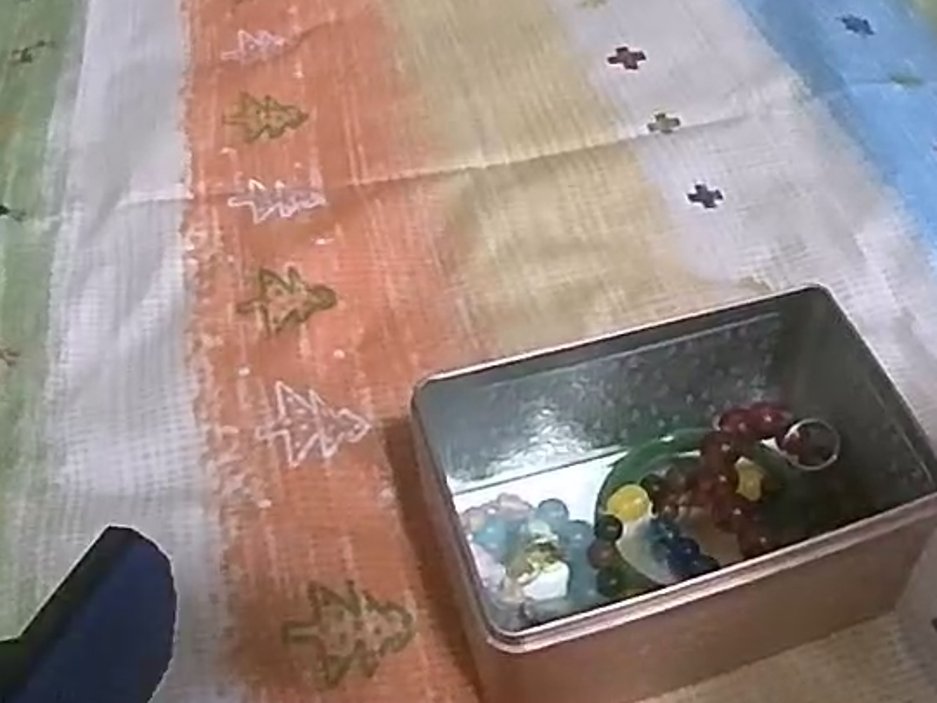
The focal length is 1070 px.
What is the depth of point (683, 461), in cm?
35.7
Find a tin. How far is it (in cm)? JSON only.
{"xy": [764, 622], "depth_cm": 29.9}
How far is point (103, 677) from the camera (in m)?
0.093
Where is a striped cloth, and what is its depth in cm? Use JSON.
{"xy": [305, 73], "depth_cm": 54.1}
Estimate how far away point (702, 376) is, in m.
0.359
